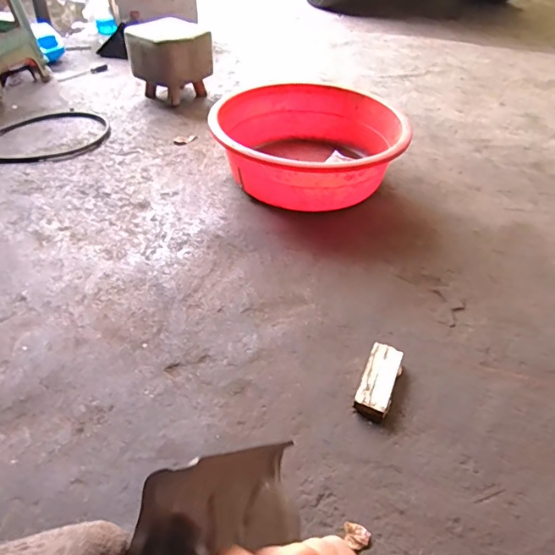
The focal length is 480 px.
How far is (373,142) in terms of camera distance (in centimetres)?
155.3

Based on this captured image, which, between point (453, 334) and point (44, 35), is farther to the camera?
point (44, 35)

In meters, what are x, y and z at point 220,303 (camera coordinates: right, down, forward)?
(-0.129, 0.058, 1.095)

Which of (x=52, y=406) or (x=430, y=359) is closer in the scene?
(x=52, y=406)

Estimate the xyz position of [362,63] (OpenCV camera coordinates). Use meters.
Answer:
(0.408, -1.024, 2.317)

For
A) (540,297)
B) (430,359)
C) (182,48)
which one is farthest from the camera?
(182,48)

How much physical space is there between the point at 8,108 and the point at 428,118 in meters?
1.64

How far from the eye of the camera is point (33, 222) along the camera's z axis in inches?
50.97

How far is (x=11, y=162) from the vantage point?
157.1 cm

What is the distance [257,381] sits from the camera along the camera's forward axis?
94.0 centimetres

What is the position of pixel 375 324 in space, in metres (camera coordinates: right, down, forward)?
(0.214, 0.103, 1.058)

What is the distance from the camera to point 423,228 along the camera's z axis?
1.33 m

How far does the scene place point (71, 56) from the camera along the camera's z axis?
232.7 centimetres

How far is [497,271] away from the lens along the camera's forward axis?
1.20m

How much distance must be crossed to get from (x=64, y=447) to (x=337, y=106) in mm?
1287

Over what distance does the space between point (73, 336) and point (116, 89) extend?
138.8 cm

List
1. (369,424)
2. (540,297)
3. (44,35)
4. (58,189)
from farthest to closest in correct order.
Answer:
(44,35), (58,189), (540,297), (369,424)

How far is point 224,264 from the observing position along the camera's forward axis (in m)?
1.20

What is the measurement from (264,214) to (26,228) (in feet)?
2.07

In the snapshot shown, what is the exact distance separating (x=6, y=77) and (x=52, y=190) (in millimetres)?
923

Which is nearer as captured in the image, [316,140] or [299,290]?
[299,290]

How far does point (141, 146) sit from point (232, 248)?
646 millimetres

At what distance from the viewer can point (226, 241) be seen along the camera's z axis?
4.169 ft
